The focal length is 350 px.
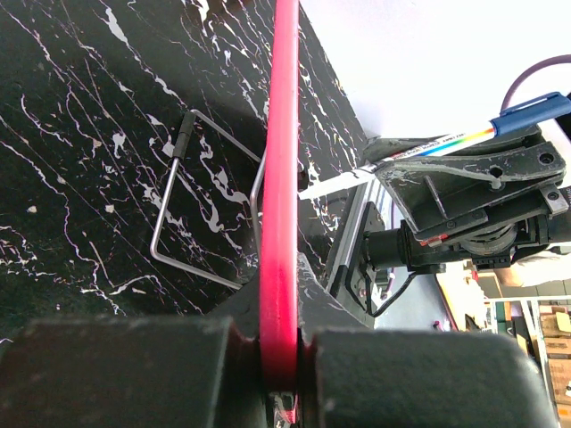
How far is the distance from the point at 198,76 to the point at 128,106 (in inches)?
3.82

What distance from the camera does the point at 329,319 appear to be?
8.0 cm

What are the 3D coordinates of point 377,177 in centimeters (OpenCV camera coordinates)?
(5.4, -2.3, 20.4)

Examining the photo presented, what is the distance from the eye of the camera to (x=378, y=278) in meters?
0.60

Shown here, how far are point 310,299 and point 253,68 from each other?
402mm

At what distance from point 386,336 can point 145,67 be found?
1.090 feet

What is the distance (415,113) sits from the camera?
71.8cm

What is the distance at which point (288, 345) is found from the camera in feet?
0.20

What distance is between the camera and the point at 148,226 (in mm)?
277

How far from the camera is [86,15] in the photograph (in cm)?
26.7

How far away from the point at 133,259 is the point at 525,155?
0.28 m

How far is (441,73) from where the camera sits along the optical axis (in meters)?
0.64

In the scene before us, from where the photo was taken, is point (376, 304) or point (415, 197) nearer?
point (415, 197)

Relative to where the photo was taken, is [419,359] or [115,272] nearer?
[419,359]

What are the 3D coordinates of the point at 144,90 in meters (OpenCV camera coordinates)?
(-0.123, -0.109, 0.297)

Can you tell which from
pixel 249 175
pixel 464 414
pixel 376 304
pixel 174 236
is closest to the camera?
pixel 464 414

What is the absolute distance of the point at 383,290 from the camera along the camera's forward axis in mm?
618

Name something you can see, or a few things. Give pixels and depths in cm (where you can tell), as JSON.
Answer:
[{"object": "marker", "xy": [446, 144], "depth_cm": 20.8}, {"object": "wire stand", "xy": [163, 207]}]
